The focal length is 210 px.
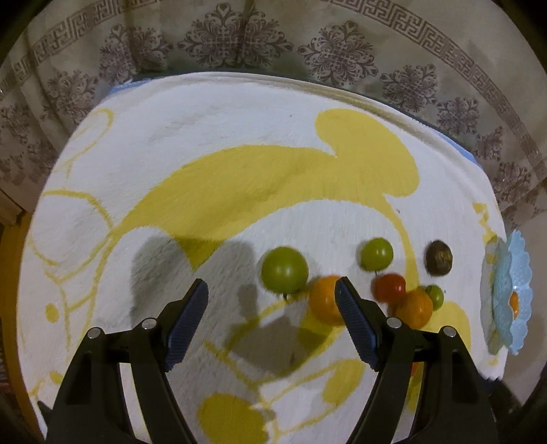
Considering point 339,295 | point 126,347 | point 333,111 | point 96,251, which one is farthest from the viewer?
point 333,111

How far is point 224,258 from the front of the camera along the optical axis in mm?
156

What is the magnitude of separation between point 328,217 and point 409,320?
0.396 ft

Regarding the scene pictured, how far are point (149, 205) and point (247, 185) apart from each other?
86 mm

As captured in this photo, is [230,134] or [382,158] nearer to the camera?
[230,134]

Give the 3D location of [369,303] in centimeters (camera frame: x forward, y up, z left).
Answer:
(8.7, -3.7, -4.6)

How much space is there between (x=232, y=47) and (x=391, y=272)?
37.6cm

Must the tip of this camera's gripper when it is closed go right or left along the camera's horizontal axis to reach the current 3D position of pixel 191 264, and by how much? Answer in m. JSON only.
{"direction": "left", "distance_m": 0.060}

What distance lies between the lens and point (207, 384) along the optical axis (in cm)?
12.0

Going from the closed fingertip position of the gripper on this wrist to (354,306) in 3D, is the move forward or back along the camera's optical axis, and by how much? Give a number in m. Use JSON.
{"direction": "back", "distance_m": 0.044}

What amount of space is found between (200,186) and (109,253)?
10.0 cm

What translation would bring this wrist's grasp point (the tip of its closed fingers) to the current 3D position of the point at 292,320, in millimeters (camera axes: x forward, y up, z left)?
(20, -39, -16)

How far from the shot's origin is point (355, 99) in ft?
0.816

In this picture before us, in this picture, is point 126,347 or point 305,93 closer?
point 126,347

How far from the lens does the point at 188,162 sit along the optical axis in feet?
0.573

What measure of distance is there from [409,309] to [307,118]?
22.9 centimetres

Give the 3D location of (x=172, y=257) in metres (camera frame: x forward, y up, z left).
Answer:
(0.146, -0.024, 0.076)

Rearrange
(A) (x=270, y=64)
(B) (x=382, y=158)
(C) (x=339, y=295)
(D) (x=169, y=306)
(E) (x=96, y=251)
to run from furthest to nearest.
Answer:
(A) (x=270, y=64)
(B) (x=382, y=158)
(E) (x=96, y=251)
(C) (x=339, y=295)
(D) (x=169, y=306)

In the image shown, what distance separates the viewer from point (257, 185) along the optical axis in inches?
7.04

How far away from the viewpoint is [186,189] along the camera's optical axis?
16.5 centimetres

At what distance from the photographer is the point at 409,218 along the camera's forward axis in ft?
0.648

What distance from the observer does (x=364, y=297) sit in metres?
0.164

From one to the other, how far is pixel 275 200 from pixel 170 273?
0.342 ft

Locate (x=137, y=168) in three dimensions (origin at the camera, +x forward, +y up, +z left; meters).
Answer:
(0.166, 0.054, 0.127)

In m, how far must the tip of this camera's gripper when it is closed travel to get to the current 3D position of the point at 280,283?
0.009

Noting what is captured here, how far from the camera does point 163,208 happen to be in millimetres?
156

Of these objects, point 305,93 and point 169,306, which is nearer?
point 169,306
